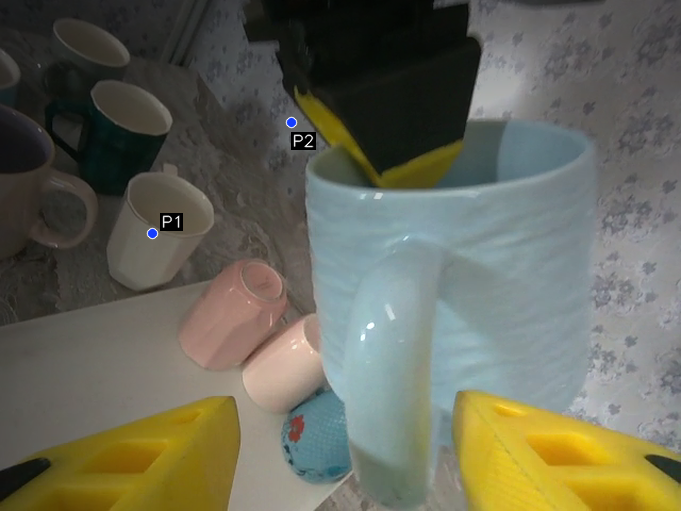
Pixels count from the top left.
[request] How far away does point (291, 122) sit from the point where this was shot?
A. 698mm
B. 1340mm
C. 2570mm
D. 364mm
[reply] A
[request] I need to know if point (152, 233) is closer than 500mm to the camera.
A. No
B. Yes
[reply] B
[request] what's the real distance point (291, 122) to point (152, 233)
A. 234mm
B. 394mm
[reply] B
